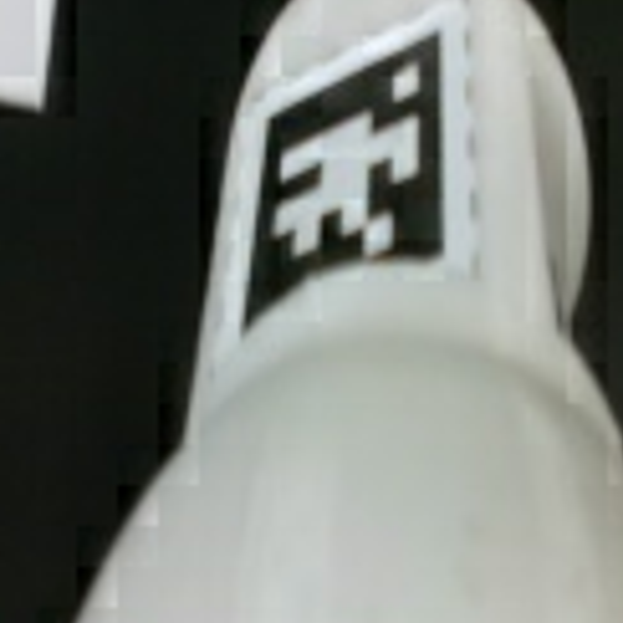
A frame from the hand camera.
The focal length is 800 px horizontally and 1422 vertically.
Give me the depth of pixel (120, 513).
0.144 metres
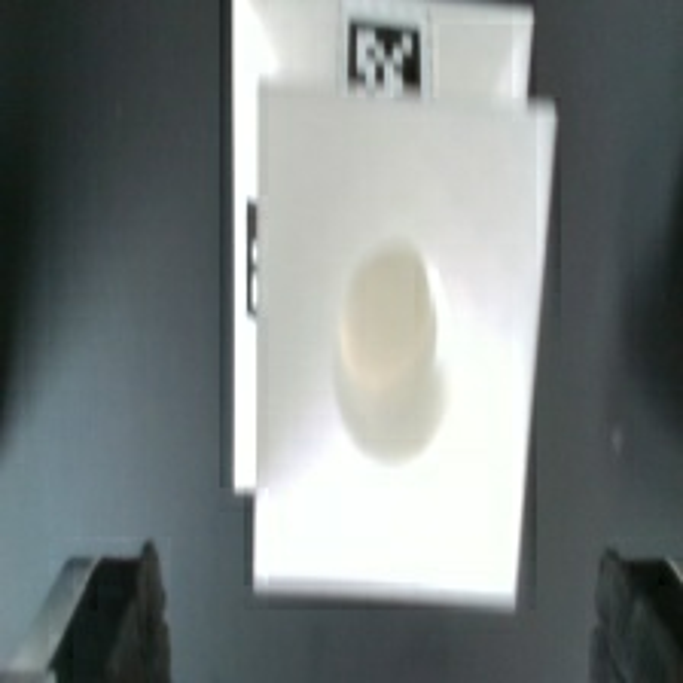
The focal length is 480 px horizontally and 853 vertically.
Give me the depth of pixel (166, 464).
0.164 metres
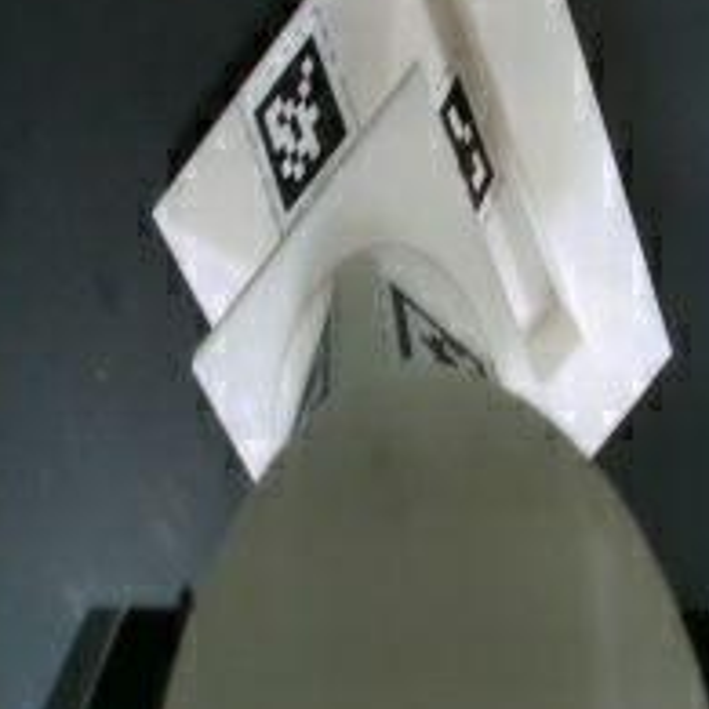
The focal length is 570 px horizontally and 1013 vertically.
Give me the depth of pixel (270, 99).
0.155 metres
